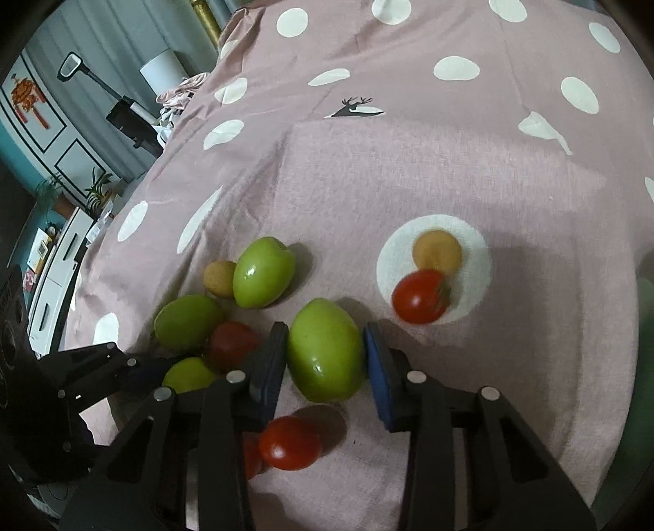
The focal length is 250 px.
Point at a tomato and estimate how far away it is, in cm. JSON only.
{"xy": [421, 296], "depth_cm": 11.3}
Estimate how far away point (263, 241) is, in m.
0.141
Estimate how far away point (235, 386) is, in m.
0.072
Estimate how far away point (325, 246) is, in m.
0.163
